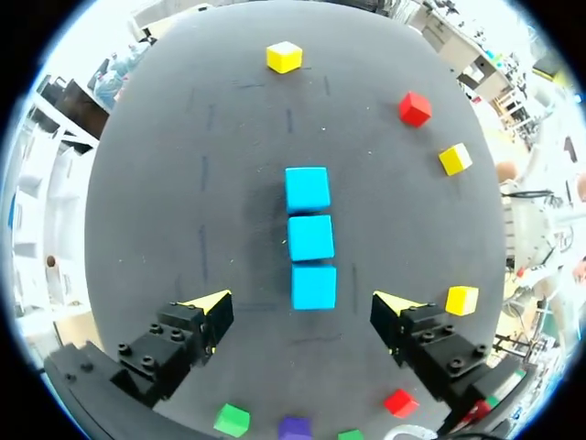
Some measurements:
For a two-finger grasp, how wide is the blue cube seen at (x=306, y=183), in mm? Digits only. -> 31
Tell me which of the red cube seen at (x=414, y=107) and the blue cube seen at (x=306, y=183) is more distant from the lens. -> red cube
